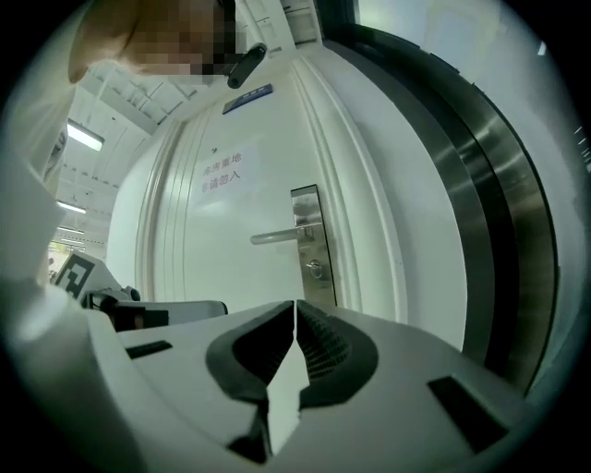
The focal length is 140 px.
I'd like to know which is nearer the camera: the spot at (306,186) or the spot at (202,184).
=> The spot at (306,186).
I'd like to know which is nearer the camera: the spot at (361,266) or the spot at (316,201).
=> The spot at (361,266).
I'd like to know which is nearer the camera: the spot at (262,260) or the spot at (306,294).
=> The spot at (306,294).
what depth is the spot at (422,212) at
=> 24.1cm.
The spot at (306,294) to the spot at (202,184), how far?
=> 52.9cm.
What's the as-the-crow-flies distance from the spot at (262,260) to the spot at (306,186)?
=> 21.9cm.
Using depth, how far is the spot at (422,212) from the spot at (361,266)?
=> 18.7cm.
